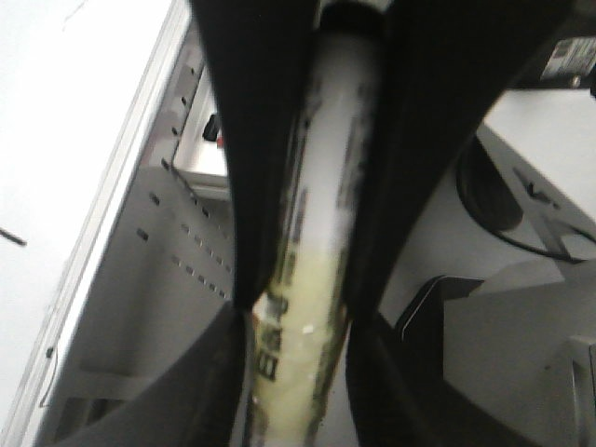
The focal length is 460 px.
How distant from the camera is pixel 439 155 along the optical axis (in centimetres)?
7.7

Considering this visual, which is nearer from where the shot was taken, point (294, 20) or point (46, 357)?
point (294, 20)

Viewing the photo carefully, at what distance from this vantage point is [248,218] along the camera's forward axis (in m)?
0.08

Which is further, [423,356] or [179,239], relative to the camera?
[423,356]

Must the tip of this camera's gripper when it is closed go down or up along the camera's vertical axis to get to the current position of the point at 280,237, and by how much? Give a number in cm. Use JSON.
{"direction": "up", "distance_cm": 2.7}

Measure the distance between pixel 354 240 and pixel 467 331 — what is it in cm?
78.5

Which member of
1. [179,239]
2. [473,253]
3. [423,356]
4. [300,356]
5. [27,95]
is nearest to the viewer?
[300,356]

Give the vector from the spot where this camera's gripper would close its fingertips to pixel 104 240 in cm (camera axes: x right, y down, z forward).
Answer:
(-12.7, -1.0, 18.6)

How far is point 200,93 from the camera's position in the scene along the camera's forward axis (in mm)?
537

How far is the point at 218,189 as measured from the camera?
1.705 ft

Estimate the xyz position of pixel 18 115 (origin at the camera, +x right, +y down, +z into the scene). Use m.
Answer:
(-0.178, -0.057, 0.294)

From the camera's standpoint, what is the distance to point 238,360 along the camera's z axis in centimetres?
9.3

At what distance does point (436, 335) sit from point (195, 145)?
0.68 meters

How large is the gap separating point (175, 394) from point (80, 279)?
246 mm

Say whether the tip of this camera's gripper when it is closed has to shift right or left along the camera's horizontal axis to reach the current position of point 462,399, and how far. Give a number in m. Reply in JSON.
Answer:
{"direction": "right", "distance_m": 0.027}

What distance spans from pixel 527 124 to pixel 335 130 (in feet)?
1.11

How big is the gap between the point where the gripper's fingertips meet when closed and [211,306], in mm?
535

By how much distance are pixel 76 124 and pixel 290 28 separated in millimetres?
288

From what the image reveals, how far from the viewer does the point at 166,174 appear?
477 mm

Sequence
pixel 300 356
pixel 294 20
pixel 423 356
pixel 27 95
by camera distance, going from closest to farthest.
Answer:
pixel 294 20 → pixel 300 356 → pixel 27 95 → pixel 423 356

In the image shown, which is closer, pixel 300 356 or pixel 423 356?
pixel 300 356

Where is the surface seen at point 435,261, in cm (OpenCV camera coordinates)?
(33.2, 13.6, 111.9)

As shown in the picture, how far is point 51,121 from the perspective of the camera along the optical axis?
0.998 feet

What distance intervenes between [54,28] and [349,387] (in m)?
0.32

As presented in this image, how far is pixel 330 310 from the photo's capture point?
3.54 inches

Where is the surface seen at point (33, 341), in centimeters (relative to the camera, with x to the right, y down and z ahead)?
(-15.4, 7.9, 26.9)

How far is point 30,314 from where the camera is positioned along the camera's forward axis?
0.27 meters
